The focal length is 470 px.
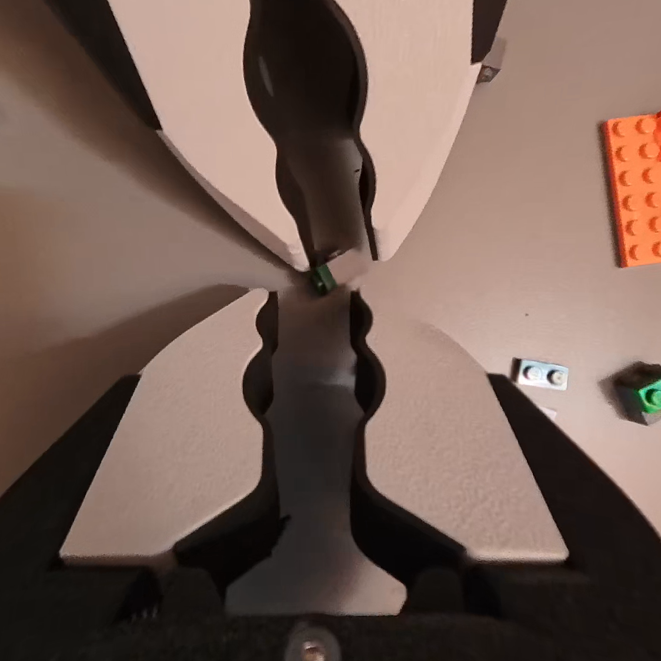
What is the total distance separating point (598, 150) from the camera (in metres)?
0.159

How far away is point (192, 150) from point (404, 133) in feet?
0.156

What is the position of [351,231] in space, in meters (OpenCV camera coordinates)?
(0.006, -0.032, 0.151)

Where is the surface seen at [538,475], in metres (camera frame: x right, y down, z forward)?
(0.032, 0.023, 0.075)

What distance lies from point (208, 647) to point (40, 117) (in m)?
0.153

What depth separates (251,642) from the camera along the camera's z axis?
0.167 feet

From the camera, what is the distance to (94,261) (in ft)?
0.468

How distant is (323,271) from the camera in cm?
14.4

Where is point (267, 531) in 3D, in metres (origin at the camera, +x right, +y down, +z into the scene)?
(-0.011, 0.033, 0.078)

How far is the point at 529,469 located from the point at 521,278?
95mm

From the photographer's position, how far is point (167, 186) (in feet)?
0.474

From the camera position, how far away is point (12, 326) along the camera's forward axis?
14.0 centimetres

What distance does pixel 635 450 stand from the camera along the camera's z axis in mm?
161

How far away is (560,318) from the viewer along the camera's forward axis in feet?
0.519

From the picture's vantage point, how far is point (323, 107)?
0.490 ft
